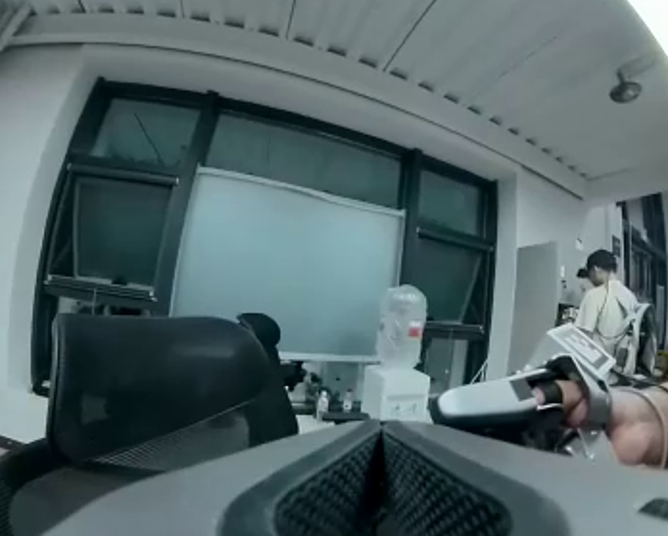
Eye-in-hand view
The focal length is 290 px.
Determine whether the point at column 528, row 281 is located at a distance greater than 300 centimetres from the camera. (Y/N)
N

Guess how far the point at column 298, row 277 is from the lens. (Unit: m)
I'd say 2.121 metres.

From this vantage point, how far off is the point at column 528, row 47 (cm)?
Estimated at 133.7 centimetres.

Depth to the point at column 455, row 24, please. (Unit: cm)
Approximately 136.2 centimetres.

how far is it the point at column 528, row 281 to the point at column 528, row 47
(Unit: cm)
Close to 173.5 centimetres.

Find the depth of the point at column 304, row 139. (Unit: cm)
Looks like 229.2 centimetres.

